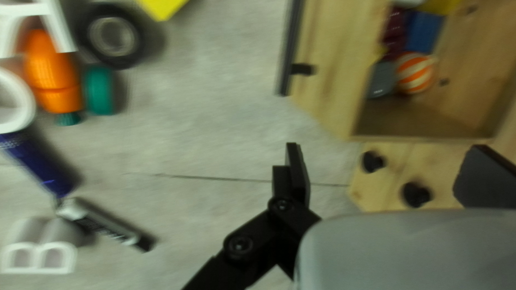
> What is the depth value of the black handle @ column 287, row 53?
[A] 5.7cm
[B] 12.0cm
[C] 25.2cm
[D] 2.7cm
[C]
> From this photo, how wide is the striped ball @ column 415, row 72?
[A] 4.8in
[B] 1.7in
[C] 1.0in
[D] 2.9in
[B]
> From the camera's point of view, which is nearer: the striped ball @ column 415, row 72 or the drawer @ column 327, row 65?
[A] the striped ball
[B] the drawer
[B]
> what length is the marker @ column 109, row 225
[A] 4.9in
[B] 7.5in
[A]
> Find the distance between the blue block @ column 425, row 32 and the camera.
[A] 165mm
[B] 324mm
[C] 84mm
[B]
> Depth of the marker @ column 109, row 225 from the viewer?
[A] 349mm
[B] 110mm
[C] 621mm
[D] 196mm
[A]
